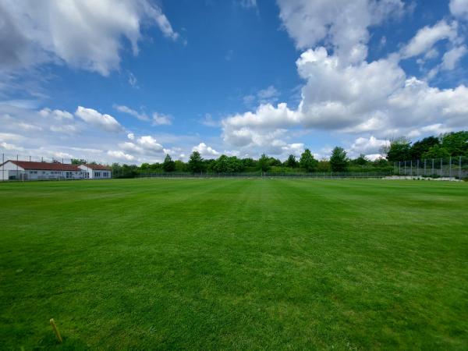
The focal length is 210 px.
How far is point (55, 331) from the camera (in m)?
2.426
